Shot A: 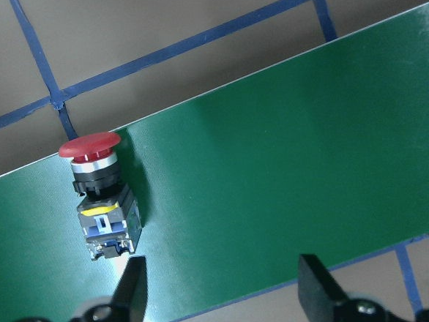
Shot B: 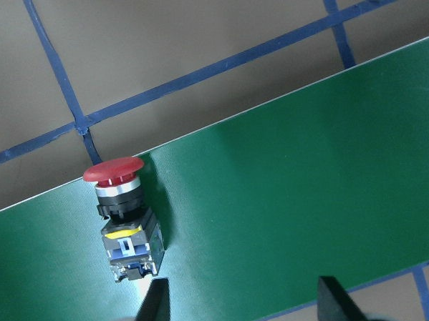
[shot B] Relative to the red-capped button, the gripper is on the right.
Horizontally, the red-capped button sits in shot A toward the left.
